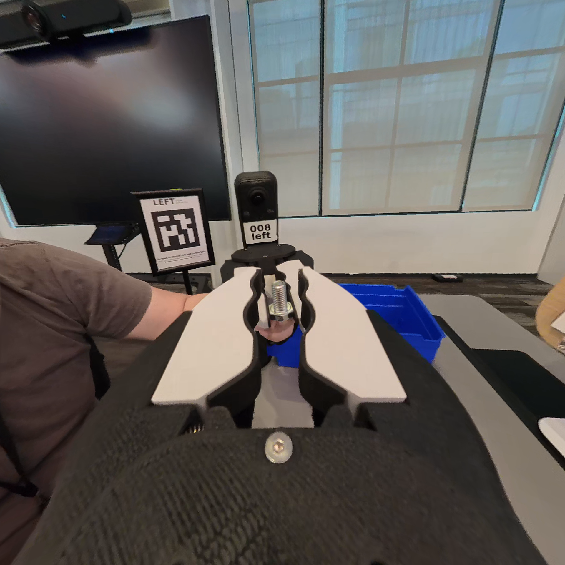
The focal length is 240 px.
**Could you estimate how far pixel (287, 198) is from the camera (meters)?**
2.838 meters

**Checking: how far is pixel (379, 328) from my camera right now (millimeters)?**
86 millimeters

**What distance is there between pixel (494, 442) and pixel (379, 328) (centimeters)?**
38.8 centimeters

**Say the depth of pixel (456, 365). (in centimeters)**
44.9 centimeters

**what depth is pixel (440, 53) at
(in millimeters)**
2220 millimeters

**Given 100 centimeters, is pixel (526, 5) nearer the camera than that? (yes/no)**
no

